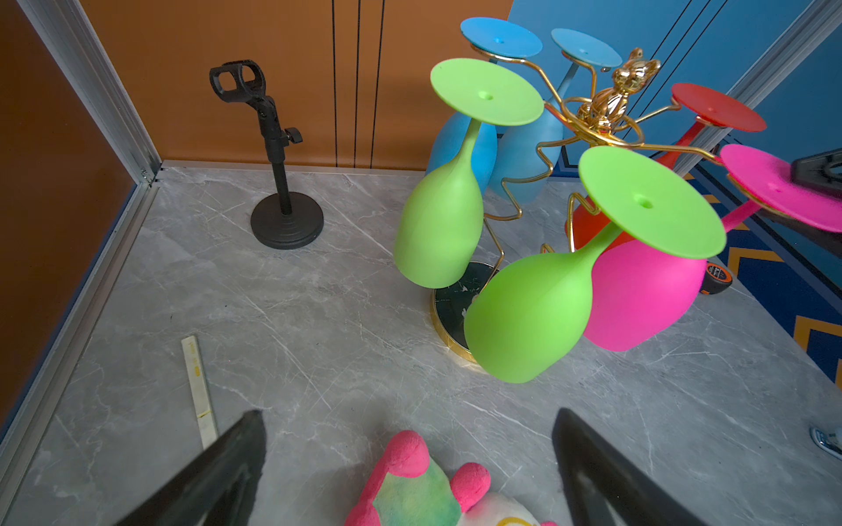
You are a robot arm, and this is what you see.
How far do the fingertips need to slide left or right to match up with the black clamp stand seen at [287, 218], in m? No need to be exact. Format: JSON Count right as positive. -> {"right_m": -0.19}
